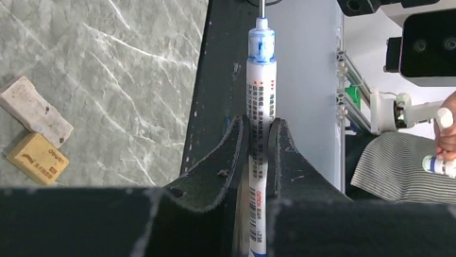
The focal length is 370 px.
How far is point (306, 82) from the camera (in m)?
0.74
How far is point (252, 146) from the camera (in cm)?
10.9
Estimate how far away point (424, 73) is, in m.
0.22
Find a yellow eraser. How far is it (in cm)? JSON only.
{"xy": [34, 156], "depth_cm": 25.0}
